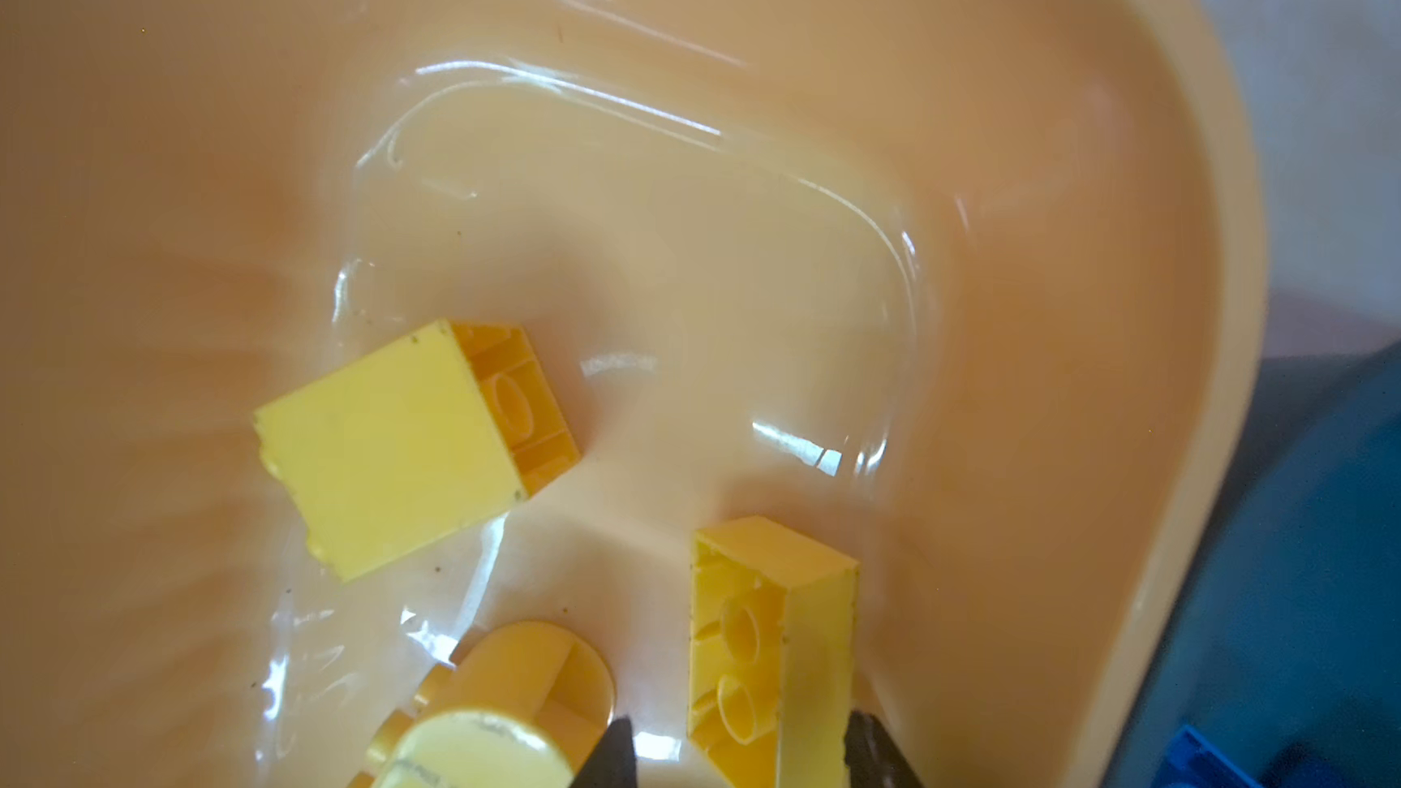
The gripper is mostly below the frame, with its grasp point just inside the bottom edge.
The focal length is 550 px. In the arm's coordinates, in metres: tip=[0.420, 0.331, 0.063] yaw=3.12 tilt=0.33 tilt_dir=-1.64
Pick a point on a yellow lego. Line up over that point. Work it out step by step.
Yellow lego: at (773, 588)
Where the gripper would land: (732, 690)
Gap right in the picture ≈ 0.006 m
Gap up in the picture ≈ 0.024 m
Picture right, in the arm's axes = (cos(yaw), sin(yaw)) = (cos(3.12), sin(3.12)) = (-1.000, 0.022)
Picture up, in the arm's axes = (-sin(yaw), cos(yaw)) = (-0.022, -1.000)
Move = gap right · picture right + gap up · picture up = 0.006 · (-1.000, 0.022) + 0.024 · (-0.022, -1.000) = (-0.007, -0.024) m
New position = tip + move = (0.420, 0.331) + (-0.007, -0.024) = (0.413, 0.307) m
Length of the move = √((-0.007)² + (-0.024)²) = 0.025 m
Lined up before moving (within 0.02 m)? 0.025 ≥ 0.02, so no
